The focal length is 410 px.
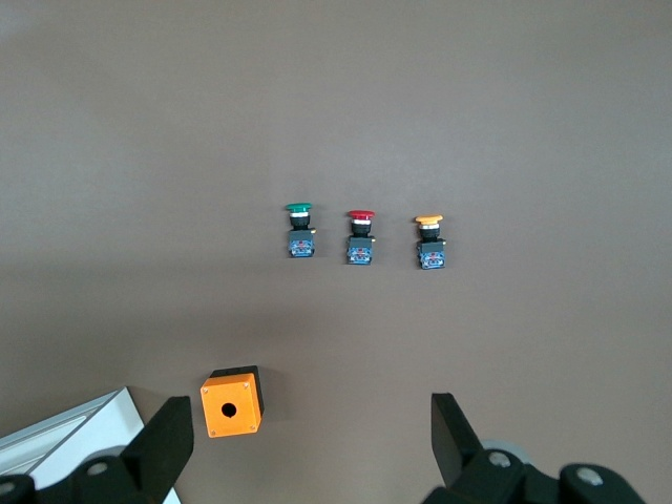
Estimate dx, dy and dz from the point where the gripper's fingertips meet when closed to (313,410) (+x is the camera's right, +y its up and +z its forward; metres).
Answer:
(-0.030, -0.191, 0.486)

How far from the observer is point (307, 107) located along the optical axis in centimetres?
59.8

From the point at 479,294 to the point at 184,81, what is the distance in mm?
548

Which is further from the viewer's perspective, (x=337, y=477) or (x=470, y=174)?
(x=337, y=477)

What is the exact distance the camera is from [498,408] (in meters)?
0.65

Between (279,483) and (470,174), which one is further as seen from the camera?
(279,483)

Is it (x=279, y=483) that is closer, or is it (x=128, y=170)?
(x=128, y=170)

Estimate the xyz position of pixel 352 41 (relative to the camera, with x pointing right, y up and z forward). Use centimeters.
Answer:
(2.0, 30.8, 58.7)

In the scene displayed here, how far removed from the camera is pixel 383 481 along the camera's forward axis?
2.179ft

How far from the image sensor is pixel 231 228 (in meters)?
0.62

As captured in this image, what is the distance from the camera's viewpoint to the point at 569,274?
24.66 inches

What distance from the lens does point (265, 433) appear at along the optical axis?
0.65m

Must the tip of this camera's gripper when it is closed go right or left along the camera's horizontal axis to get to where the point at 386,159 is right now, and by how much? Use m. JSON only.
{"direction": "right", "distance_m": 0.083}

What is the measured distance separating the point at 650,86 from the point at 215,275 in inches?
27.86

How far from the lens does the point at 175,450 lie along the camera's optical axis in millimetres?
135

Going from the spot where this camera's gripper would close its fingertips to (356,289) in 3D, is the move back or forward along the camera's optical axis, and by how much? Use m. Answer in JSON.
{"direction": "forward", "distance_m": 0.465}

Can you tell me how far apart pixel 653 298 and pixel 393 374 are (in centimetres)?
42.4

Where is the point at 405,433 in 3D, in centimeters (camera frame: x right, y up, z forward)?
(10.9, -29.0, 65.4)

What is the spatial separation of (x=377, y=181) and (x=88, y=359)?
0.53 metres

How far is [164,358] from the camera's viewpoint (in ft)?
2.10

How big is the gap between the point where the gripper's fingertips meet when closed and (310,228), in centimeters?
46.4

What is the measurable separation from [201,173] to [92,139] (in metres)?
0.17

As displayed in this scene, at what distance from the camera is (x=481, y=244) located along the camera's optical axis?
0.62 meters

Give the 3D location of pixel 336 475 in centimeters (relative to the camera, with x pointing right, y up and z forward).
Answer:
(-0.3, -36.4, 66.3)

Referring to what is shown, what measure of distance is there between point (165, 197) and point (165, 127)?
104mm
